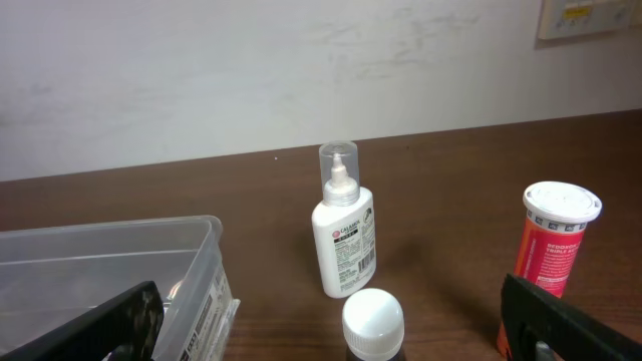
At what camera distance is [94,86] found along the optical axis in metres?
0.586

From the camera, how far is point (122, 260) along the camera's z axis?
293 mm

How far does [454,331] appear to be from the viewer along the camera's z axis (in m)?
0.258

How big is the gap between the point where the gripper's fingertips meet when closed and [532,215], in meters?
0.141

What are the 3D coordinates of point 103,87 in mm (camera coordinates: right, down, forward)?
(-390, -167, 587)

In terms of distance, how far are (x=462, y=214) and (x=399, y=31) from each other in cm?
30.9

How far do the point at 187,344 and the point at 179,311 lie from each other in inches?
1.14

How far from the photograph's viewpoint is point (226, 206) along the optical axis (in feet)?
1.553

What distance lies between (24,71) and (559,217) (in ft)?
2.610

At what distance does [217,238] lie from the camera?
0.256 m

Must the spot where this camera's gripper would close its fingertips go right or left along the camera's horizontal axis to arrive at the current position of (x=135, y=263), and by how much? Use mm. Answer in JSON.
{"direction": "left", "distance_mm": 164}

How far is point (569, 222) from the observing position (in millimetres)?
160

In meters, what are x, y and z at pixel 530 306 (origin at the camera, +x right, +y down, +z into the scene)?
(0.049, 0.030, 0.075)

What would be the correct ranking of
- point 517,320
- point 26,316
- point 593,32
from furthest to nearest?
point 593,32
point 26,316
point 517,320

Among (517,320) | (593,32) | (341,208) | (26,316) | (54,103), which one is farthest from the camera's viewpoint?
(54,103)

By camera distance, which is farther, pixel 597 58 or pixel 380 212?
pixel 597 58

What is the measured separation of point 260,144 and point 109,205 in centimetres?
27.3

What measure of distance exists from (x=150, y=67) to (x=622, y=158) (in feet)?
2.424

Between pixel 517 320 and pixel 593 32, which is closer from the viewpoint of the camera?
pixel 517 320

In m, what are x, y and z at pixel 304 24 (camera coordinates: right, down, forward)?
(-0.022, -0.250, 0.525)

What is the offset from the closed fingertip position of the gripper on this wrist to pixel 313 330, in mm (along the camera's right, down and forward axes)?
(-4, 94, 181)

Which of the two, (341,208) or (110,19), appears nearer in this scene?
(341,208)

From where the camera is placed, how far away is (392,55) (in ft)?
1.764

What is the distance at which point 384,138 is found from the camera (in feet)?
1.964

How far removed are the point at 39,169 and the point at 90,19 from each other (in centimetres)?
34.9

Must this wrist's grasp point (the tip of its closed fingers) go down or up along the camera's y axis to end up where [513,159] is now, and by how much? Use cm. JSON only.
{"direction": "up", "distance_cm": 6.3}

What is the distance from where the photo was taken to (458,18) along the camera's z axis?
1.640 ft
